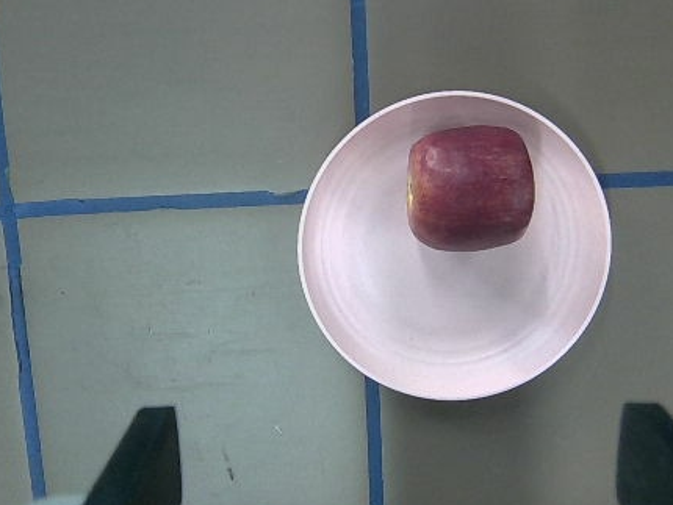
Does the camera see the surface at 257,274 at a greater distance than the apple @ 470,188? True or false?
True.
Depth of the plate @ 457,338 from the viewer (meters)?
That's 0.488 m.
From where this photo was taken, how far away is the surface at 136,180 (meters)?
I'd say 0.483 m.
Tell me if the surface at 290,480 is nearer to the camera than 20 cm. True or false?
False.
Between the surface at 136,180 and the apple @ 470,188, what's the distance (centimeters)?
I'd say 22.2 cm.
